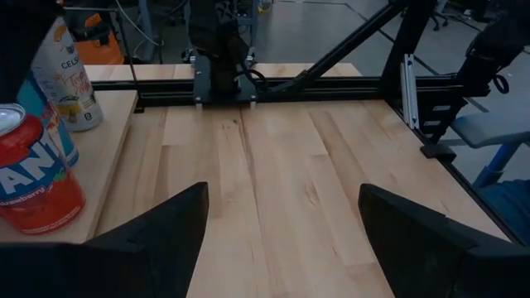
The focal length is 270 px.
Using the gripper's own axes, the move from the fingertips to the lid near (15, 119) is 21 centimetres left, 1 centimetre up and 11 centimetres forward.
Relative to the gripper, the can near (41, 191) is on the left.
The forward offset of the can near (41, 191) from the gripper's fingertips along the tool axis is 11 centimetres.
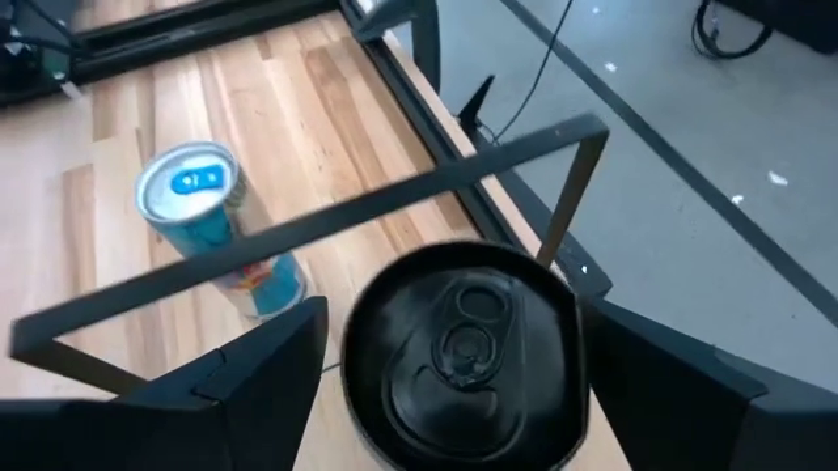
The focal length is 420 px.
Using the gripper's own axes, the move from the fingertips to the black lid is 0 centimetres right, 1 centimetre down and 2 centimetres back.
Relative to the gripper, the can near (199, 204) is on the left.
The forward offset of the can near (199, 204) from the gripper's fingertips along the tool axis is 10 centimetres.
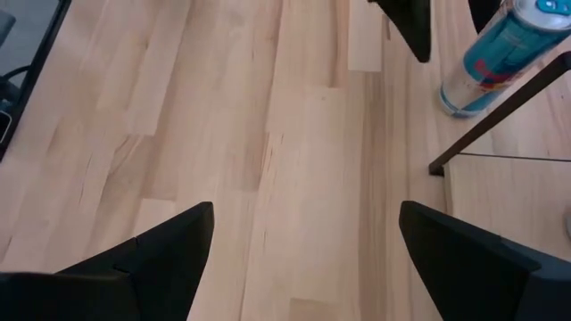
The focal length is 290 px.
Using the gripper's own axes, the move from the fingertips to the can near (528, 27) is 17 centimetres right, 7 centimetres up and 14 centimetres forward.
